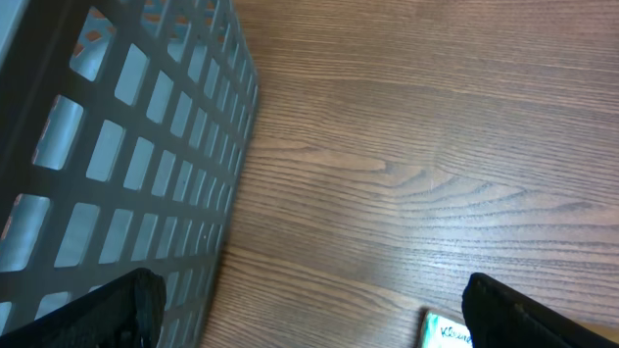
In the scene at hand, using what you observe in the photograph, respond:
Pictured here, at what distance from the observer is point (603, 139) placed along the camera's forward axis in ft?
0.975

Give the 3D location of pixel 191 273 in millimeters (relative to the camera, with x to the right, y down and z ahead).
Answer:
(-94, 80, 253)

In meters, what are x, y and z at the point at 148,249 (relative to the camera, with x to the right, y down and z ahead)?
(-0.096, 0.045, 0.188)

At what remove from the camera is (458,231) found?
0.987 feet

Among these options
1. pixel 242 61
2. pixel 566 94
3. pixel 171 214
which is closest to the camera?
pixel 171 214

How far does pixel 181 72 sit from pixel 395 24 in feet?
0.869

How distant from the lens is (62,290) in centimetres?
13.0

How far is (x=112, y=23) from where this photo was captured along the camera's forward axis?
5.21 inches

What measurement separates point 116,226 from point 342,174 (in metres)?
0.219

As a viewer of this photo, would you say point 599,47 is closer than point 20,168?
No

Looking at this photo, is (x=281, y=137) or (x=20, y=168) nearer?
(x=20, y=168)

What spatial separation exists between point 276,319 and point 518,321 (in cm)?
27.5

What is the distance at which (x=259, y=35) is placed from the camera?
0.388m

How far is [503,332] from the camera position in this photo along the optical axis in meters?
0.077

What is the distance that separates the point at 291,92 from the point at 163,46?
202mm

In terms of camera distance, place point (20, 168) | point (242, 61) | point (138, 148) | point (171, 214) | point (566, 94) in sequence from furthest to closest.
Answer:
point (566, 94) > point (242, 61) > point (171, 214) > point (138, 148) > point (20, 168)

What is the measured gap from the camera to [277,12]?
1.285 ft

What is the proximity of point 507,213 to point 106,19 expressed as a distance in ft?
1.094

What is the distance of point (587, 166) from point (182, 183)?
0.356 meters

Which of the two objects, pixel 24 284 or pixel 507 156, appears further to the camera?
pixel 507 156

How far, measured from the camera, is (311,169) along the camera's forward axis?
33.8 centimetres

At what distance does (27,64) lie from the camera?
0.103 meters

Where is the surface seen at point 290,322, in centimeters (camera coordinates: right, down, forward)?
(-1.9, 14.4, 30.8)
